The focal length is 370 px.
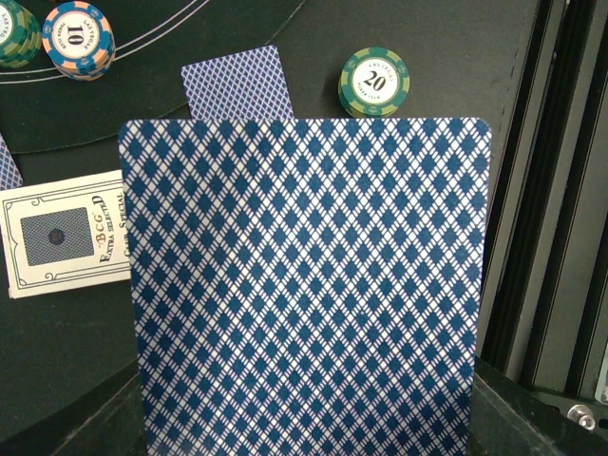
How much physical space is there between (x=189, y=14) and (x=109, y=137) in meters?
0.093

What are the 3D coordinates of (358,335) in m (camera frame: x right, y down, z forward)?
(0.010, 0.019, 0.068)

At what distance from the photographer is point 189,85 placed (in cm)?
23.4

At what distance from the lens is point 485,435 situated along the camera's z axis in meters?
0.068

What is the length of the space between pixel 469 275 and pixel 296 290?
31 millimetres

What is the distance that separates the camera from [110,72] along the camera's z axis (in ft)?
0.769

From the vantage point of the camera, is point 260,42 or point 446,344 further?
point 260,42

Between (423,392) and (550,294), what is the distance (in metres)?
0.214

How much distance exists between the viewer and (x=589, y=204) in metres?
0.235

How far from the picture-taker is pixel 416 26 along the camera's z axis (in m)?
0.235

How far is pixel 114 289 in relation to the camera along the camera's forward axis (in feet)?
0.775

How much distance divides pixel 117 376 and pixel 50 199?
0.194 m

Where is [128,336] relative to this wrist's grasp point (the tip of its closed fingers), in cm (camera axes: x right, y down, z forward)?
(-11.3, 3.5, 14.1)

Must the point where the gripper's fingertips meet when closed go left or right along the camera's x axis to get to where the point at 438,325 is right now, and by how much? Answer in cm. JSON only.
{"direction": "right", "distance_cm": 2.4}

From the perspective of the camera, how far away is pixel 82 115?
235 mm

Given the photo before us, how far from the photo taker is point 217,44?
23.4cm

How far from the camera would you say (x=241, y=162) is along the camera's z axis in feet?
0.210

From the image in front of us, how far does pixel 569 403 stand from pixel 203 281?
0.265 meters

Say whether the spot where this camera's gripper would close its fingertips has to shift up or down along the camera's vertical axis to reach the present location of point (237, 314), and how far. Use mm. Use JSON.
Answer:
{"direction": "up", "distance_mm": 18}

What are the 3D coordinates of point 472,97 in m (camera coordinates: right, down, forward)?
(0.107, -0.085, 0.235)

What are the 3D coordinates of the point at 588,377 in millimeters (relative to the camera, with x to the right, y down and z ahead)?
(180, 93, 234)

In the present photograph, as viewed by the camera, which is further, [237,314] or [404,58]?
[404,58]

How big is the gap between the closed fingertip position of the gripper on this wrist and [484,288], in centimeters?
18.6

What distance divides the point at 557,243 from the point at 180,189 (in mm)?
253

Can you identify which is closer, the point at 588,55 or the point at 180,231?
the point at 180,231
